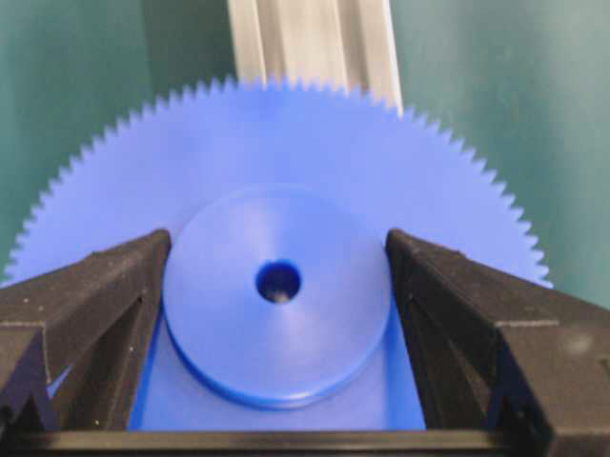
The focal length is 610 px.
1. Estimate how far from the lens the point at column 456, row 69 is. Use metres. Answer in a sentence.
It's roughly 0.242 m from the lens.
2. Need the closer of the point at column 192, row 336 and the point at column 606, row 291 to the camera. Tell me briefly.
Going with the point at column 192, row 336.
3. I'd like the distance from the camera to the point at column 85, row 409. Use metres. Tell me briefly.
About 0.117 m.
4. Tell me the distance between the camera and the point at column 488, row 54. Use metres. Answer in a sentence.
It's 0.240 m away.
